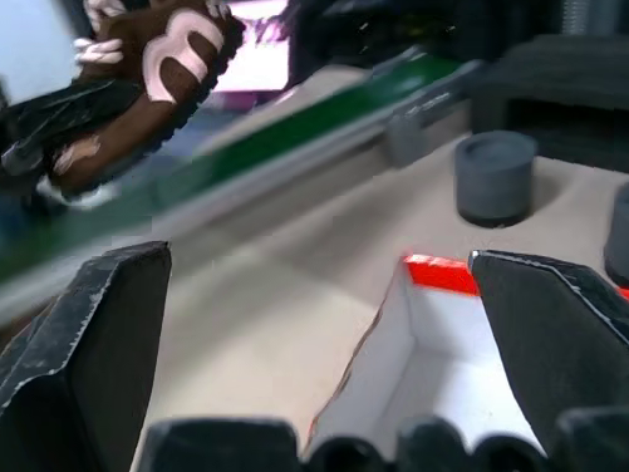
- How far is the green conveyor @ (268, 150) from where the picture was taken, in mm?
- approx. 470 millimeters
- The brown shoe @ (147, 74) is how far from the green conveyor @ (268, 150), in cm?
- approx. 17.9 centimeters
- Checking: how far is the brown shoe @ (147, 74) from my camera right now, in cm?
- approx. 30.3 centimeters
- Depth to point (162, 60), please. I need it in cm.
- approx. 30.2 centimeters
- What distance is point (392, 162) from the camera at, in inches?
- approx. 20.9 inches
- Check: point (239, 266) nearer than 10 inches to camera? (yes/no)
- no
